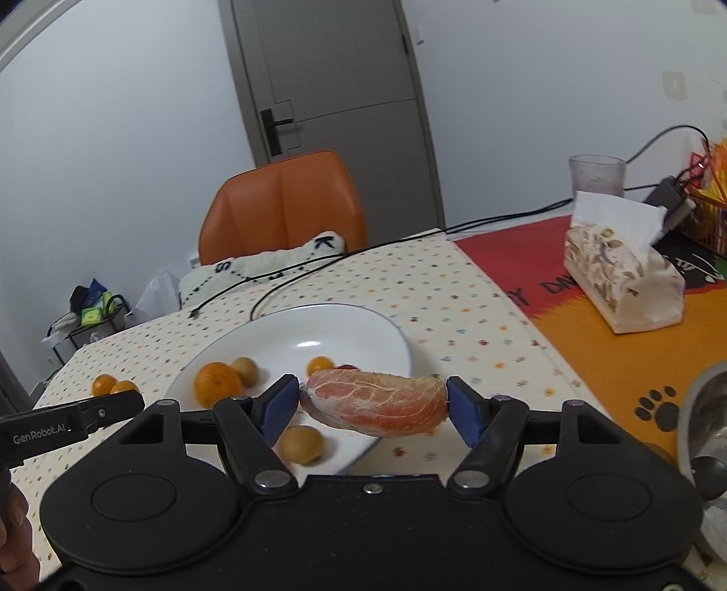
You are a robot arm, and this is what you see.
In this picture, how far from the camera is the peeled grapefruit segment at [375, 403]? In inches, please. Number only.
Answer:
4.7
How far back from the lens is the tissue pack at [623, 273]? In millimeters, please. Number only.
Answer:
226
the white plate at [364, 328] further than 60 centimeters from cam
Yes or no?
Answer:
No.
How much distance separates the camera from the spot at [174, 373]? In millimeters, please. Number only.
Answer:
333
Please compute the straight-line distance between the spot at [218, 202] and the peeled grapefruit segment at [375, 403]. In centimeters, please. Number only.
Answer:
88.1
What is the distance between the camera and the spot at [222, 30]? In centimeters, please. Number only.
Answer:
111.7
